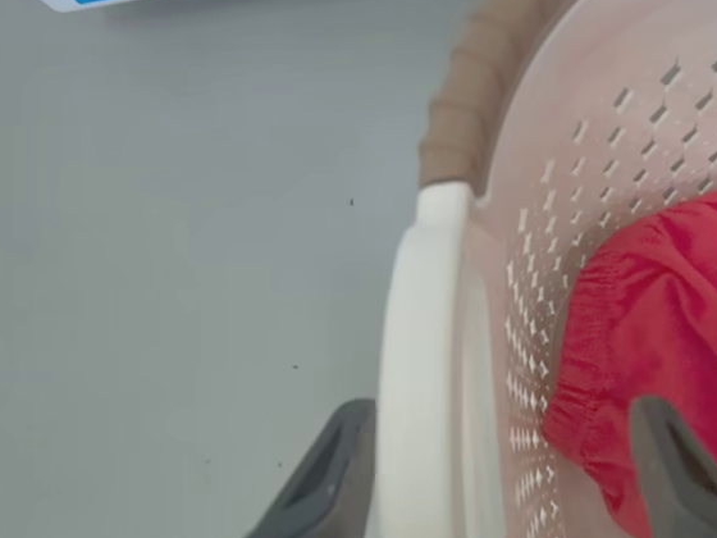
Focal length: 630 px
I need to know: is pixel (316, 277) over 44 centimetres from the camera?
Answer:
no
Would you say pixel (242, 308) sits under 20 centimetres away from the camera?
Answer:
no
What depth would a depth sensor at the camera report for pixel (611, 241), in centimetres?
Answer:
roughly 18.3 centimetres
